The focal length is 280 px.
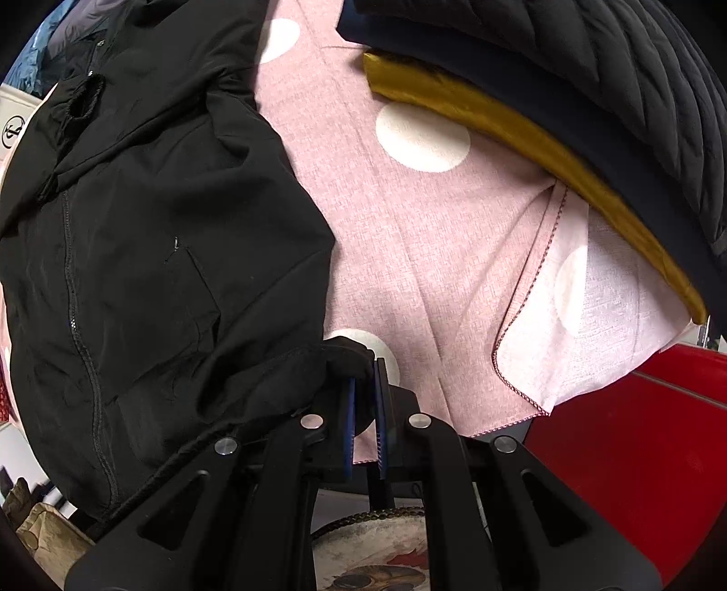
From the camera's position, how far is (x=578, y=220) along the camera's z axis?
15.4cm

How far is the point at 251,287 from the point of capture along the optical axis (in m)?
0.162

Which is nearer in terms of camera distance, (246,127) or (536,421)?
(246,127)

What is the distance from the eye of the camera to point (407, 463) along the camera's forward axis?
6.2 cm

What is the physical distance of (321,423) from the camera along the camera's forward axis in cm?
7.2

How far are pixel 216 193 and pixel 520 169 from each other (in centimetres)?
20.9

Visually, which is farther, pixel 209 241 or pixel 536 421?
pixel 536 421

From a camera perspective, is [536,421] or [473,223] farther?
[536,421]

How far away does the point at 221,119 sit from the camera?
153mm

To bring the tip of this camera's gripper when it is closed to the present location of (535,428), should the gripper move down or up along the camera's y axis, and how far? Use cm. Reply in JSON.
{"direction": "down", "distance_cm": 48.2}

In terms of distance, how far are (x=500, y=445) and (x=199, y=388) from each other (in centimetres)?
17.3

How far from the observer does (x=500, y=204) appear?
0.164 m

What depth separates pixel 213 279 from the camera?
163 mm

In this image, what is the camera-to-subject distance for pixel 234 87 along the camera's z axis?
151mm

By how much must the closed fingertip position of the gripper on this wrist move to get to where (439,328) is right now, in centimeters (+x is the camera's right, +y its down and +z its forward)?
(4.7, -1.7, 4.1)

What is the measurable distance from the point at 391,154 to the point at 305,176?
5.8cm

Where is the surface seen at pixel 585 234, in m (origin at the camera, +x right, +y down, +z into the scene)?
(0.165, -0.046, 0.153)

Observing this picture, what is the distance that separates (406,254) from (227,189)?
12.1 cm

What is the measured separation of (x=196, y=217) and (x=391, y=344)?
0.521ft

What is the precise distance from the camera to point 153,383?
0.533ft

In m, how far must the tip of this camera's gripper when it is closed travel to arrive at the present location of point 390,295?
0.057

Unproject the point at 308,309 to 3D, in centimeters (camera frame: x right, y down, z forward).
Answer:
(-3.1, 0.7, 16.3)

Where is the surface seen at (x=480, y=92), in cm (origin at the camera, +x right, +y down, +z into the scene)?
(7.2, -12.3, 12.3)

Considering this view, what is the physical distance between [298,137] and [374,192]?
67 mm

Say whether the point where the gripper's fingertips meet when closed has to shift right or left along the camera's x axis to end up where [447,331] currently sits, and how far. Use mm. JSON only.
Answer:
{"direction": "right", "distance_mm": 53}
